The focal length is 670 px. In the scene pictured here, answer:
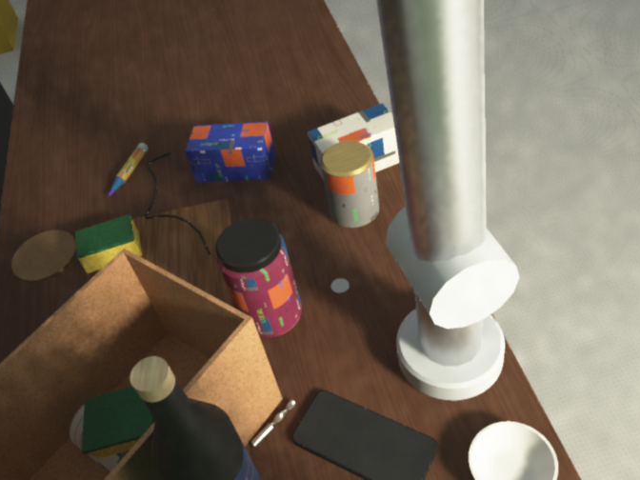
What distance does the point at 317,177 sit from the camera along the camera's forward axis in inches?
42.14

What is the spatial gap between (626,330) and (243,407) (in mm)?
1267

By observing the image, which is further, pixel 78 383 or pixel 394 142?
pixel 394 142

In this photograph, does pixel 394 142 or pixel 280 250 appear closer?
pixel 280 250

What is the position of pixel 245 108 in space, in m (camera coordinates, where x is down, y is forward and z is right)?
(-0.242, 1.225, -0.137)

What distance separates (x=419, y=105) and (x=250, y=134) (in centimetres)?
59.1

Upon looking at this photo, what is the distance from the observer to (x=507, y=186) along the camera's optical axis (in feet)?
6.809

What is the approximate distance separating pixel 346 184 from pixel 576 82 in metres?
1.744

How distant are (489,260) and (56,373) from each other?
49.6 centimetres

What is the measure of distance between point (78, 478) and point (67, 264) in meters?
0.356

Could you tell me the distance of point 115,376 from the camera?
0.846 m

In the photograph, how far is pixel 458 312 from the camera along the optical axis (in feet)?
2.180

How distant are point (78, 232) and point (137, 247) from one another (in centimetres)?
9.6

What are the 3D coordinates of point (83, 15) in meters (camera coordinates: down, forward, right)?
(-0.529, 1.566, -0.558)

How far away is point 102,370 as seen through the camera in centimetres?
82.1

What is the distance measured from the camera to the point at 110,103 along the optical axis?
130.1cm

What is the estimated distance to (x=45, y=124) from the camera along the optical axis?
1.286 meters

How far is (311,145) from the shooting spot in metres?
1.043

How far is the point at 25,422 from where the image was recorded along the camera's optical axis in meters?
0.747

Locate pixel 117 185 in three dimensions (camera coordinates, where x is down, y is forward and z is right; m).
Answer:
(-0.092, 1.113, -0.339)
